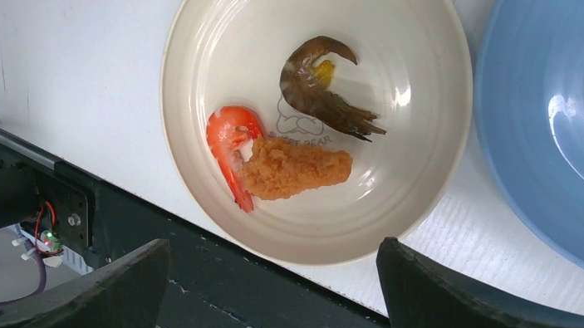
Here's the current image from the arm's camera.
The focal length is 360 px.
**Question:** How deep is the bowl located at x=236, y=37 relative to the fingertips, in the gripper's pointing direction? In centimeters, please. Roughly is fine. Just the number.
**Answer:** 16

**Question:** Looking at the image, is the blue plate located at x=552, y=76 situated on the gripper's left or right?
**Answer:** right

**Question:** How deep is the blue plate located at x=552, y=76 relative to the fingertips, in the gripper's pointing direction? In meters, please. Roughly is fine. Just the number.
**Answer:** 0.07

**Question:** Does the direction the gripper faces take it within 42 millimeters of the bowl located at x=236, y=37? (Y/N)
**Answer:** Y

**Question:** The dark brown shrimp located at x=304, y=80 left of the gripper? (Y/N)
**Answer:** N

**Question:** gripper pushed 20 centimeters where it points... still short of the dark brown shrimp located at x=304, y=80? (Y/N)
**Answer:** N

